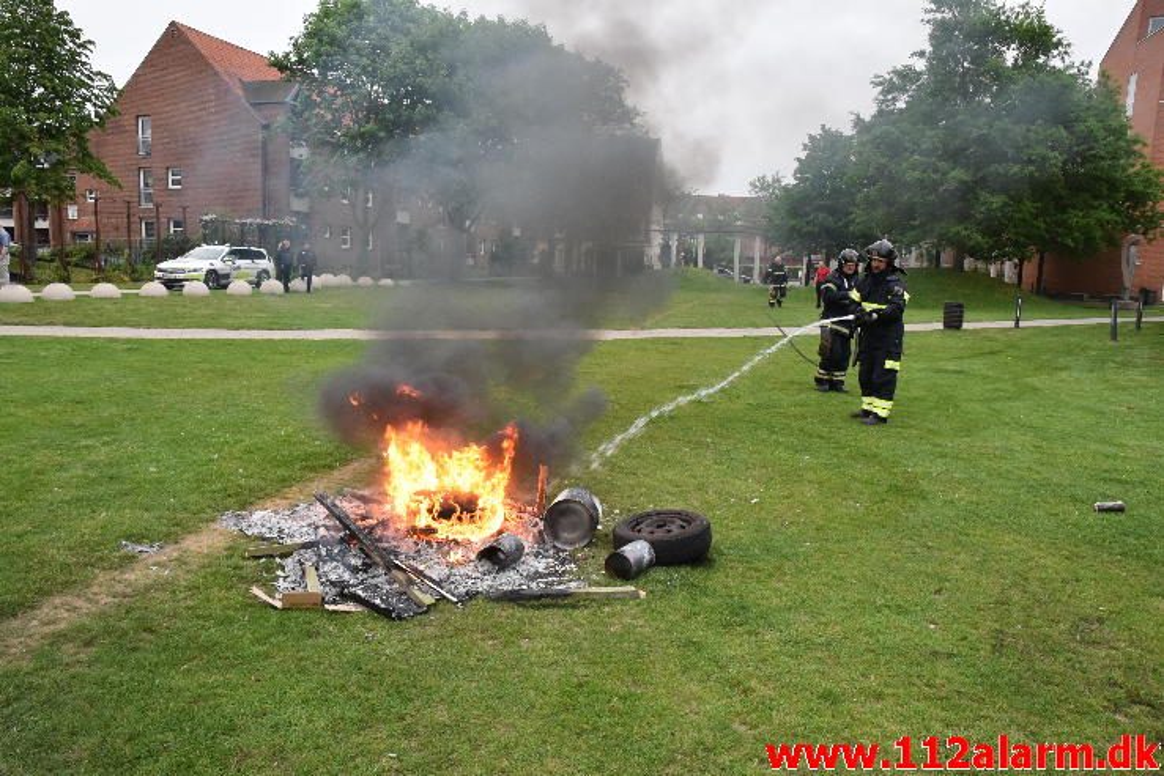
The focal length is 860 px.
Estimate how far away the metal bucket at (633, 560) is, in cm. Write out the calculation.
Opposite edges: (605, 560), (655, 560)
Actual size ≈ 34.8 cm
Size in pixels = 655 − 605 = 50 px
Distance from the camera = focal length × actual size ÷ size in pixels = 860 × 34.8 ÷ 50 = 598.6 cm
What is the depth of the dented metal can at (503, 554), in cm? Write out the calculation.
Opposite edges: (480, 562), (517, 536)
Actual size ≈ 31.7 cm
Size in pixels = √((517 − 480)² + (562 − 536)²) = 45 px
Distance from the camera = focal length × actual size ÷ size in pixels = 860 × 31.7 ÷ 45 = 605.8 cm
